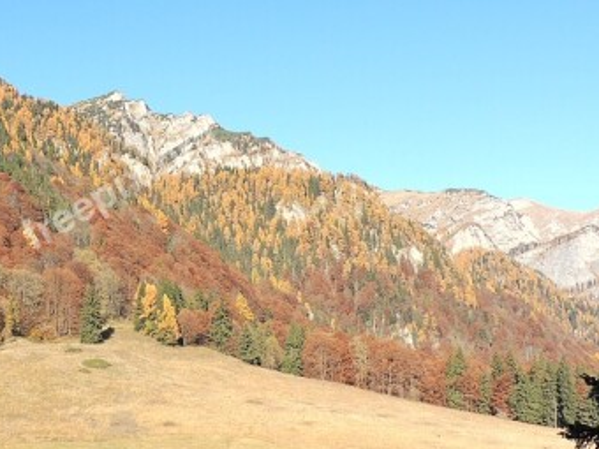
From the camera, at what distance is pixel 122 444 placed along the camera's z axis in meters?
72.0

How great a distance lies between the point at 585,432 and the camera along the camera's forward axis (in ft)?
51.2

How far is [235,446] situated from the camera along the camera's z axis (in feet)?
246

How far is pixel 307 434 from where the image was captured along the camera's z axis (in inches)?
3170

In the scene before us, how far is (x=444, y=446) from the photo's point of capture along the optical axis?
7851cm
